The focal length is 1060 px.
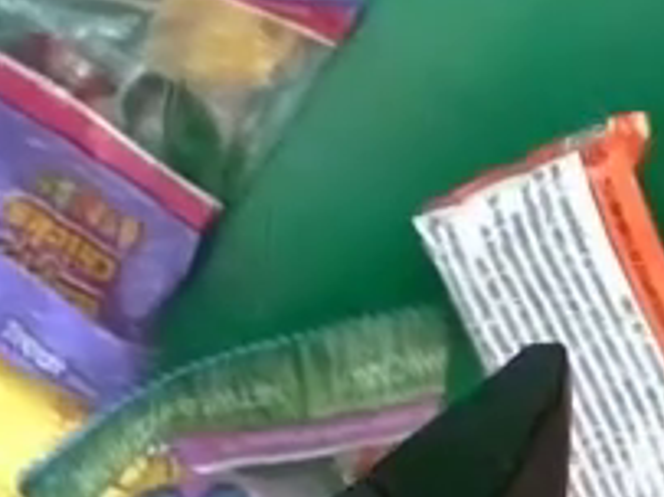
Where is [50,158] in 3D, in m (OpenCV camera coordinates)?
(-0.038, -0.013, 0.163)

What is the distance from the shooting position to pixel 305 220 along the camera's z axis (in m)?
0.174

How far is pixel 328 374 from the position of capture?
0.159 meters

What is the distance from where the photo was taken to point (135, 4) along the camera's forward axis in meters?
0.159

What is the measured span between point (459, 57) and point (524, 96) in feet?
0.039

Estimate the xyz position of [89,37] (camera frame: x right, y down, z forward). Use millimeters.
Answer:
(-33, -30, 161)

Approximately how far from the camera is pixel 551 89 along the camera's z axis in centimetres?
16.4

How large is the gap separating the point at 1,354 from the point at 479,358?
6.9 centimetres

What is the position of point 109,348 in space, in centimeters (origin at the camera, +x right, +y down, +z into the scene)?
(-3.1, 1.4, 16.6)

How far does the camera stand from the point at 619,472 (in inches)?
6.18

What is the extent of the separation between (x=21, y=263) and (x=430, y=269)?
0.193 ft

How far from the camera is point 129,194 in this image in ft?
0.542

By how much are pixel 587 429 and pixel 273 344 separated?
4.8 cm

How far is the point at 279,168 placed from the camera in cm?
17.3

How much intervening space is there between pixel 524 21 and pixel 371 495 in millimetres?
108

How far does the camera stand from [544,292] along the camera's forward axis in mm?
154

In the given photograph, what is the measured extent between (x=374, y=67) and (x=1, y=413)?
76mm

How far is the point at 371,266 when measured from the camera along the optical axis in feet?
0.568
